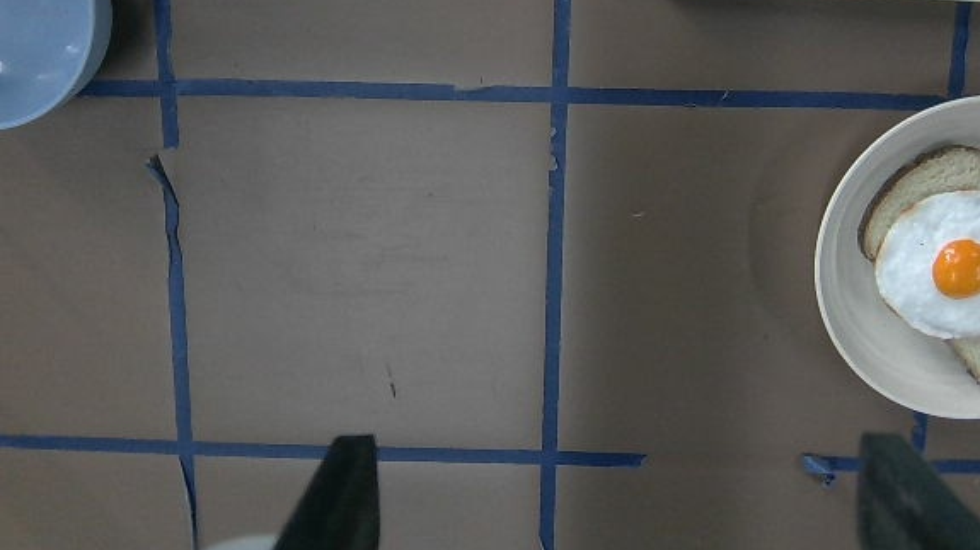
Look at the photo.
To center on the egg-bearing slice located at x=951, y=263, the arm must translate right.
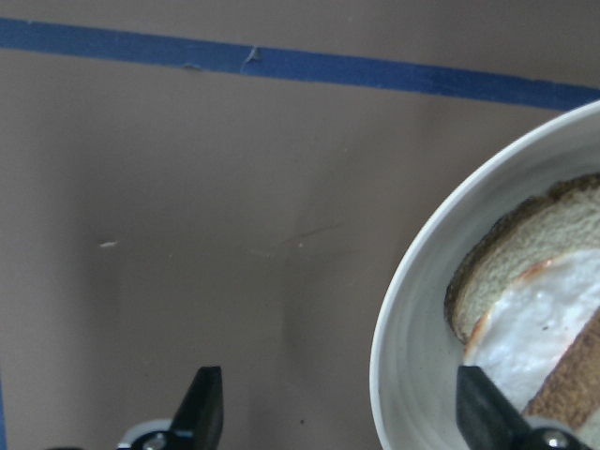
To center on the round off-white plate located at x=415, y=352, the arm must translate right.
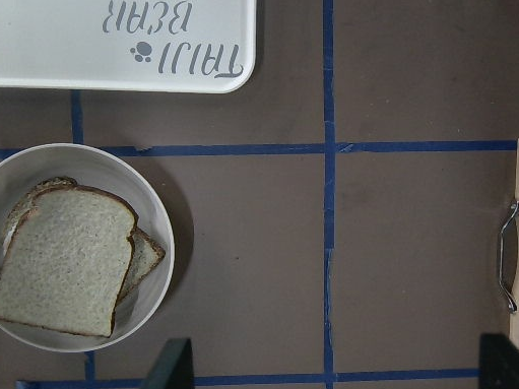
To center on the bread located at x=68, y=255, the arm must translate left.
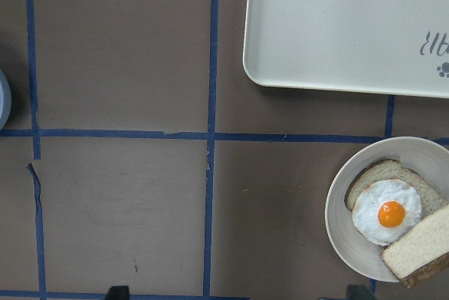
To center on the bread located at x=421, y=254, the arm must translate right.
